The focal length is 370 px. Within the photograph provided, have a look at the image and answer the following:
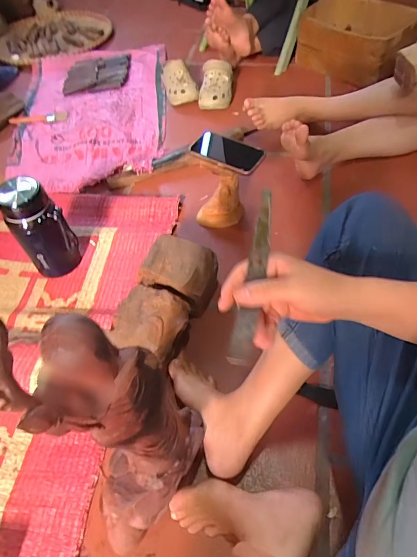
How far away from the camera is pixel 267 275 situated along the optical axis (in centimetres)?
35.7

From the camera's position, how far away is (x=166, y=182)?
3.190ft

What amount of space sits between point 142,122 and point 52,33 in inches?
29.70

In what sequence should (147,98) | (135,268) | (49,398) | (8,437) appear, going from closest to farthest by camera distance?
(49,398) < (8,437) < (135,268) < (147,98)

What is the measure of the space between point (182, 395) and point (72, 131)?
0.877 m

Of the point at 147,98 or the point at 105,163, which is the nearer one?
the point at 105,163

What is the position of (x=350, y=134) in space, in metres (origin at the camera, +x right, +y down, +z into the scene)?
(0.360, -0.363, 0.939)

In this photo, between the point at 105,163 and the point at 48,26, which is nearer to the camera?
the point at 105,163

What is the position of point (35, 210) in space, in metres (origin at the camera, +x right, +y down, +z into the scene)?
(-0.311, -0.122, 0.668)

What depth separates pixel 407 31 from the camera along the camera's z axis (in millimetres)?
1065

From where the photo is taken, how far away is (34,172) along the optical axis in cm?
100.3

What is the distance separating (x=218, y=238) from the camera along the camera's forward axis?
852 millimetres

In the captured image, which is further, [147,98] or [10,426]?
[147,98]

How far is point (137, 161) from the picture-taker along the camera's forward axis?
96.0 cm

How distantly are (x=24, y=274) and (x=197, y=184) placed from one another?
47.8 cm

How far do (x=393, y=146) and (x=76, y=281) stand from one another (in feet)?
2.822

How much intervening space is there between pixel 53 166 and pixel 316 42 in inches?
35.22

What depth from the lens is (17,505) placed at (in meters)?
0.562

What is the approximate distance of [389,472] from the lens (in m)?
0.348

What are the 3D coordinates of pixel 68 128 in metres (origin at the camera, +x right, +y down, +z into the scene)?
(-0.421, -0.451, 1.117)

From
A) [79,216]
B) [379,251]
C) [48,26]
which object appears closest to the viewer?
[379,251]

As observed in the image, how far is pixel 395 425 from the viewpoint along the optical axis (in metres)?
0.405

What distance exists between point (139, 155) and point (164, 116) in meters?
0.208
